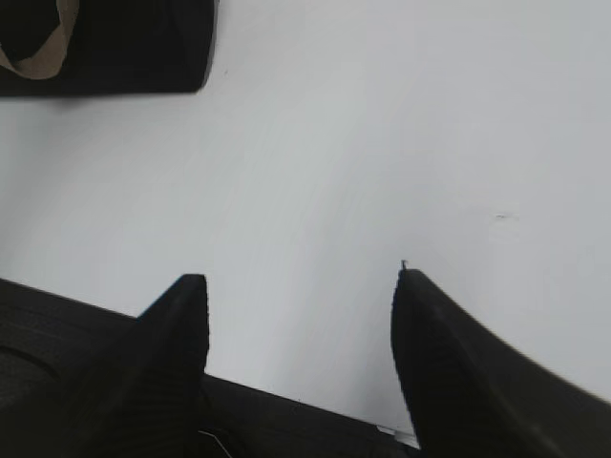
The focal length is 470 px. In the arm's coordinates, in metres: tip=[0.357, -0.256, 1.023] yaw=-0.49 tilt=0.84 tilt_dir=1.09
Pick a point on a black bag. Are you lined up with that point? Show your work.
Black bag: at (135, 49)
Spot straight below the gripper: (299, 380)
Offset right in the picture ≈ -0.137 m
Offset up in the picture ≈ 0.258 m
Picture right, in the arm's axes = (cos(yaw), sin(yaw)) = (cos(-0.49), sin(-0.49)) = (0.882, -0.471)
Picture up, in the arm's axes = (-sin(yaw), cos(yaw)) = (0.471, 0.882)
Move = offset right × picture right + offset up × picture up = -0.137 × (0.882, -0.471) + 0.258 × (0.471, 0.882) = (0.001, 0.292) m
New position = tip + move = (0.357, -0.256) + (0.001, 0.292) = (0.358, 0.036) m
Distance to move = √(0.001² + 0.292²) = 0.292 m
Lined up (within 0.02 m)? 0.292 ≥ 0.02, so no
